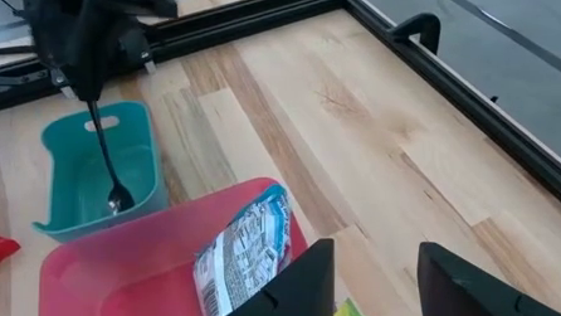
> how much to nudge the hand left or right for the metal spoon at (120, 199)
It's 21.7 cm to the left.
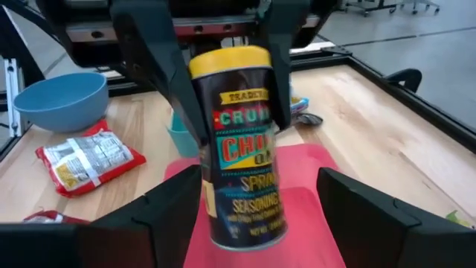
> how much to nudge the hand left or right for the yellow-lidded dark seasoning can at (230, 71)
It's 1.4 cm to the left.
